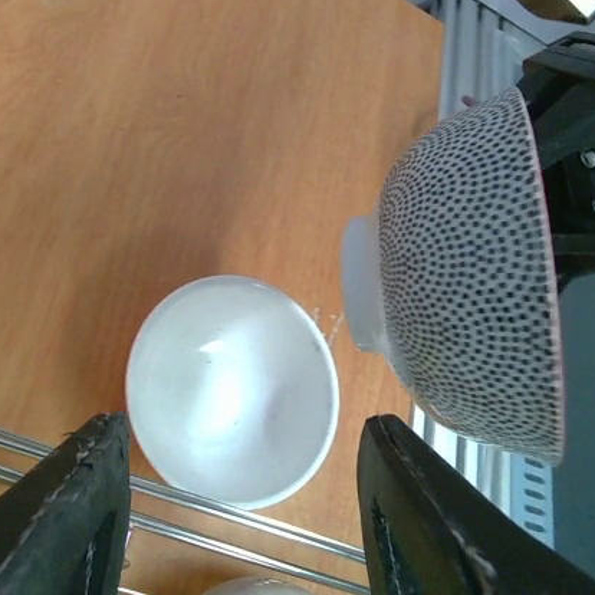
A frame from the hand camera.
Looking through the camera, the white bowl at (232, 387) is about 33.0 cm away.
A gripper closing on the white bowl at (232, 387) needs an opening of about 11.5 cm.
